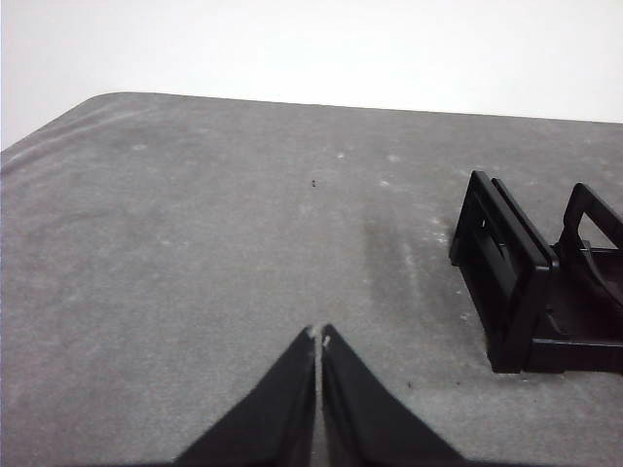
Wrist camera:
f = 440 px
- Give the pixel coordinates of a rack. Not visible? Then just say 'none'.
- (526, 293)
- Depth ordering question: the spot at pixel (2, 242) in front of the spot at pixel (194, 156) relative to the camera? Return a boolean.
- True
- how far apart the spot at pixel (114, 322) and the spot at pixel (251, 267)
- 10.1 cm.
